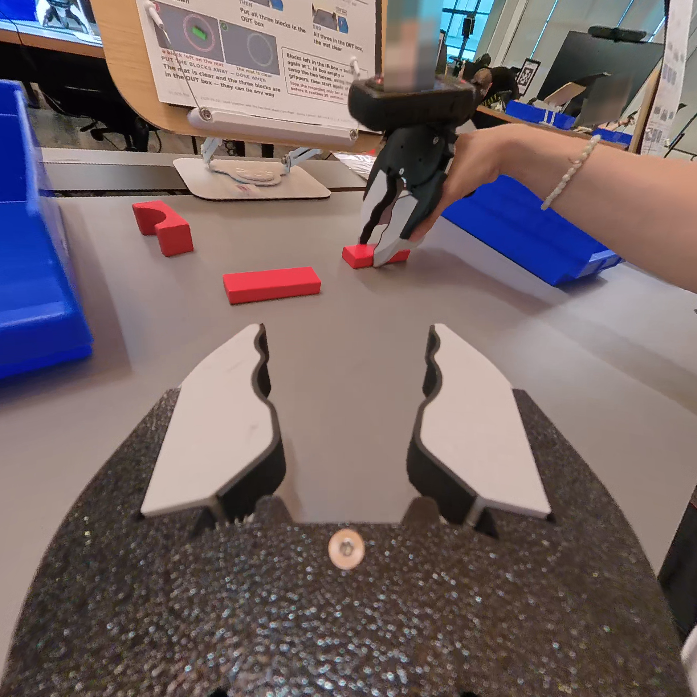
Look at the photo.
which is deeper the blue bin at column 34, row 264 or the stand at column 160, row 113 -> My answer is the stand.
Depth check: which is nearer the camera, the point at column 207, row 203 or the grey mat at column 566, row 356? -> The grey mat at column 566, row 356 sits closer.
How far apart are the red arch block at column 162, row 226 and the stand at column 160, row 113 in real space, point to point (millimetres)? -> The distance is about 132 mm.
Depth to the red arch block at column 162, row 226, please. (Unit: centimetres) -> It's 28.7 cm away.
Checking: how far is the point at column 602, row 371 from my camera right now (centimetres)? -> Depth: 30.9 cm.
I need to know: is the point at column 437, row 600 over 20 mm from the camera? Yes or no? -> yes
